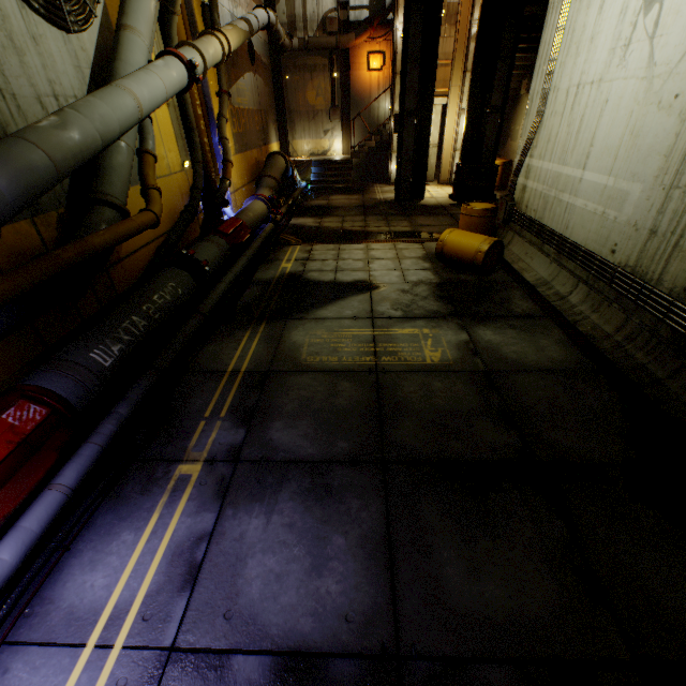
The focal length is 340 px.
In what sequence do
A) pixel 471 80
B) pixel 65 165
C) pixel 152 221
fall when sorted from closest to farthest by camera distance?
pixel 65 165 → pixel 152 221 → pixel 471 80

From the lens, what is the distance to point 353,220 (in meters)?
11.7

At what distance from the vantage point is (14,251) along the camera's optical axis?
4242 millimetres

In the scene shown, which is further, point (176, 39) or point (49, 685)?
point (176, 39)

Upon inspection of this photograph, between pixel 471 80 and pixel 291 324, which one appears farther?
pixel 471 80

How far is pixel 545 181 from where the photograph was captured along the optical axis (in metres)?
7.15

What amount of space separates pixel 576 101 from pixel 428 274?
3896 mm

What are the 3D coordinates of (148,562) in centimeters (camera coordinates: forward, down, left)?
(275, 175, 156)

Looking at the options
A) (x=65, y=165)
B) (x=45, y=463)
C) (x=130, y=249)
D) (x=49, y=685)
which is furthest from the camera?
(x=130, y=249)

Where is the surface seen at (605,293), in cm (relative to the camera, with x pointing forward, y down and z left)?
(543, -79, -415)

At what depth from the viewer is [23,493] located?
2.89 metres

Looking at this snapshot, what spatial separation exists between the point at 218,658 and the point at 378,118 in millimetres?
21337

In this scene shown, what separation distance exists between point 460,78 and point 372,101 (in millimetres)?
3945

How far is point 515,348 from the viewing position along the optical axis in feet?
16.7

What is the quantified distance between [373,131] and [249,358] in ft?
53.2

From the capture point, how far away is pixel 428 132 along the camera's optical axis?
42.9ft

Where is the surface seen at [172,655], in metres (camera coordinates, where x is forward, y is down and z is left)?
(2.26, 2.06, 1.13)

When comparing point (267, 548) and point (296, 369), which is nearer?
point (267, 548)

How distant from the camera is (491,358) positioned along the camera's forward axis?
4.90 metres

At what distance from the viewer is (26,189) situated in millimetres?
3135

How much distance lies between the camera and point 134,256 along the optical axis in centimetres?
653

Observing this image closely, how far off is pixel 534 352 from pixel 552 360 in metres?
0.27

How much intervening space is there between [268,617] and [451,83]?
751 inches
